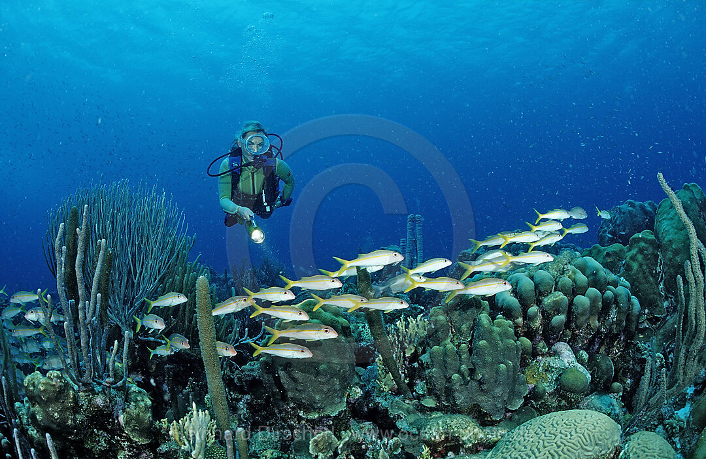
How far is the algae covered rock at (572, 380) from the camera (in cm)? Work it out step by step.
Edge pixels: (558, 380), (588, 380)
Physical size ≈ 32.0 cm
Apparent size = 588 - 558 = 30 px
Focal length ≈ 350 px
Depth = focal length * physical size / apparent size = 350 * 32.0 / 30 = 373.3 cm
